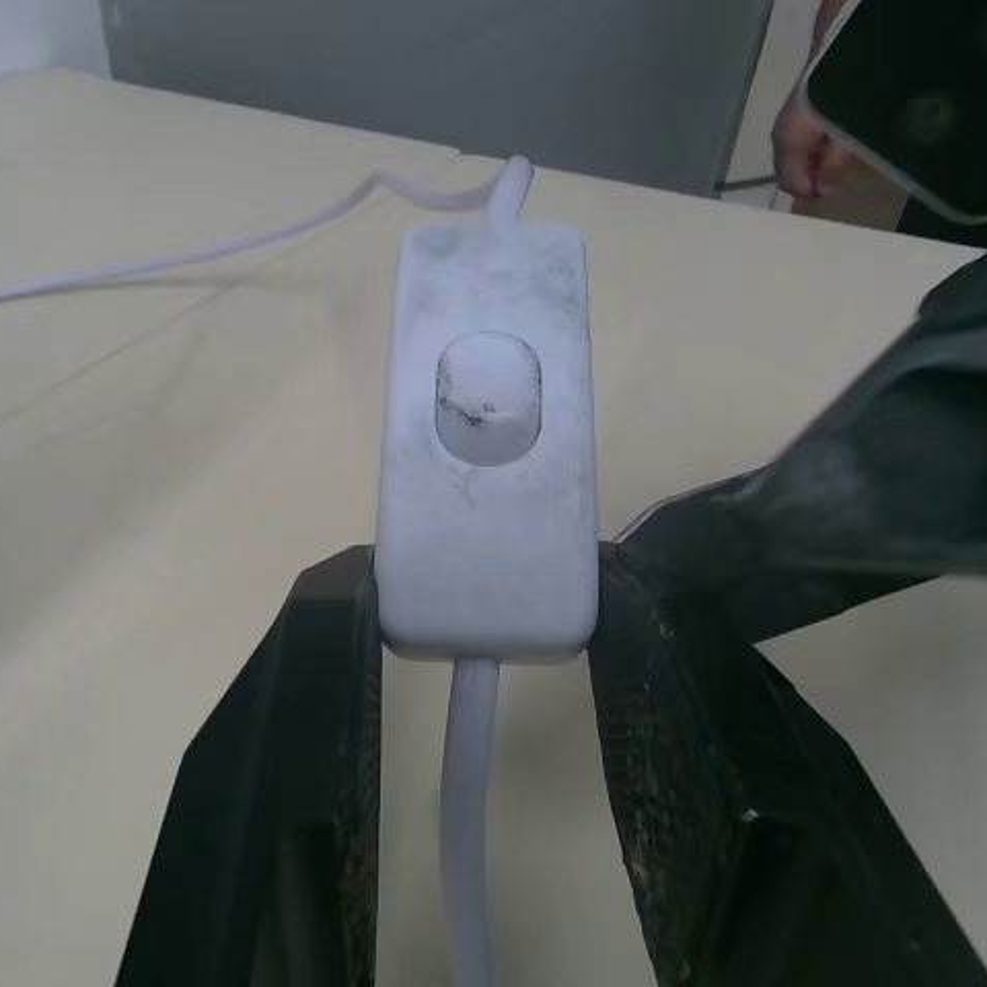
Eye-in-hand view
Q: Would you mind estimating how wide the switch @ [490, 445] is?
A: 0.4 in
